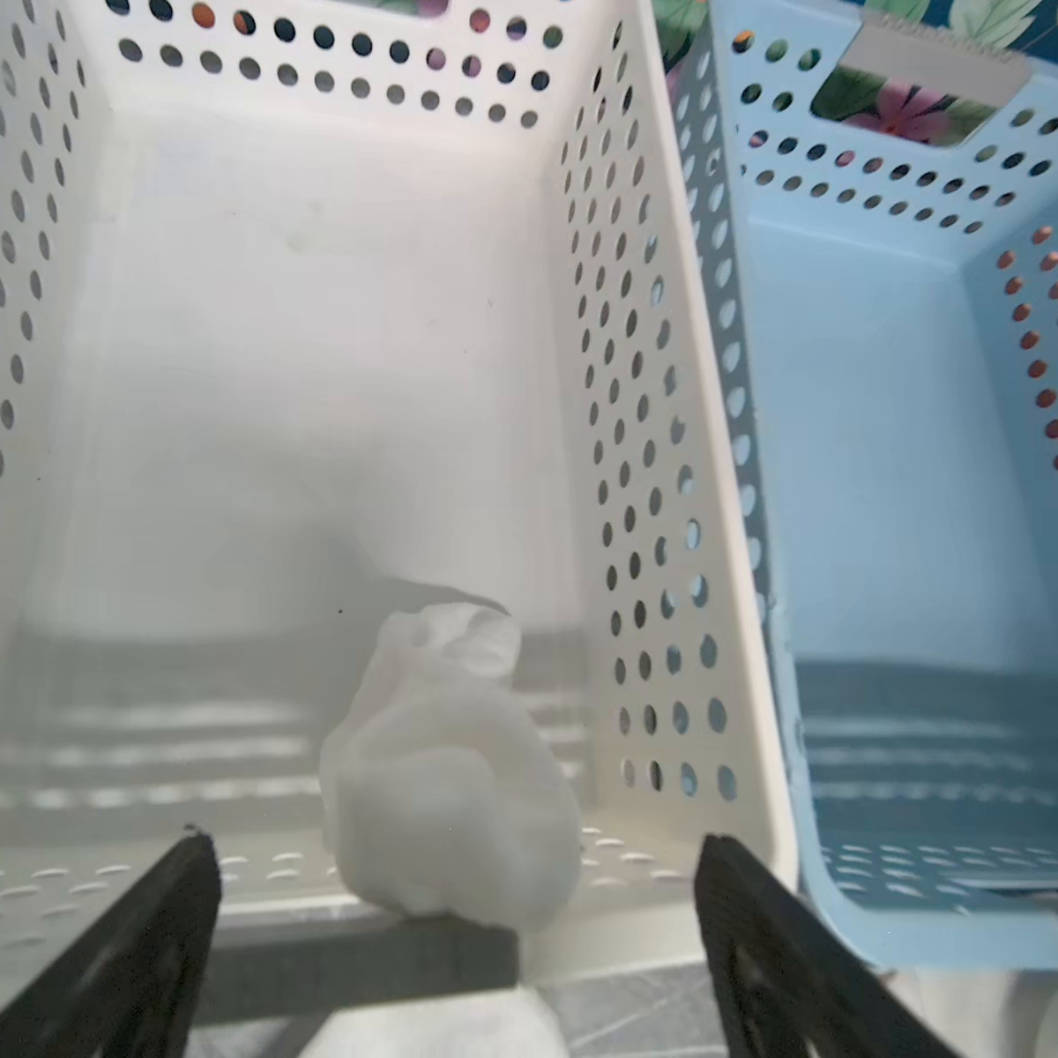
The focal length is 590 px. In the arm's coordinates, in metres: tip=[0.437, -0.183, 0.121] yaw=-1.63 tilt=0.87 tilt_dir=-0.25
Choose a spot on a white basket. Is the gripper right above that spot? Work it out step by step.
White basket: at (247, 361)
Where the gripper would land: (448, 853)
Error right in the picture ~ -0.064 m
Error up in the picture ~ 0.148 m
Picture right, in the arm's axes = (cos(yaw), sin(yaw)) = (cos(-1.63), sin(-1.63)) = (-0.059, -0.998)
Picture up, in the arm's axes = (-sin(yaw), cos(yaw)) = (0.998, -0.059)
Move = error right * picture right + error up * picture up = -0.064 * (-0.059, -0.998) + 0.148 * (0.998, -0.059) = (0.151, 0.055) m
New position = tip + move = (0.437, -0.183) + (0.151, 0.055) = (0.588, -0.128) m
Distance to move = sqrt(0.151**2 + 0.055**2) = 0.161 m
Lined up (within 0.02 m)? 0.161 >= 0.02, so no
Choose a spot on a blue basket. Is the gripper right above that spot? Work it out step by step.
Blue basket: at (1046, 538)
Where the gripper would land: (448, 853)
Error right in the picture ~ 0.282 m
Error up in the picture ~ 0.105 m
Picture right, in the arm's axes = (cos(yaw), sin(yaw)) = (cos(-1.63), sin(-1.63)) = (-0.059, -0.998)
Picture up, in the arm's axes = (-sin(yaw), cos(yaw)) = (0.998, -0.059)
Move = error right * picture right + error up * picture up = 0.282 * (-0.059, -0.998) + 0.105 * (0.998, -0.059) = (0.088, -0.288) m
New position = tip + move = (0.437, -0.183) + (0.088, -0.288) = (0.525, -0.471) m
Distance to move = sqrt(0.088**2 + (-0.288)**2) = 0.301 m
Lined up (within 0.02 m)? 0.301 >= 0.02, so no
